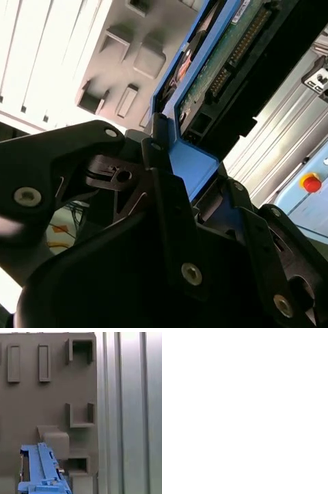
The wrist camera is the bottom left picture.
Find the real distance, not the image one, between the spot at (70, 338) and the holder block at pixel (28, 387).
9.5 cm

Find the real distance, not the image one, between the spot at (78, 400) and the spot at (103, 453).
9.2 cm

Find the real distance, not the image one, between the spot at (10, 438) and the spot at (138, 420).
19.9 cm

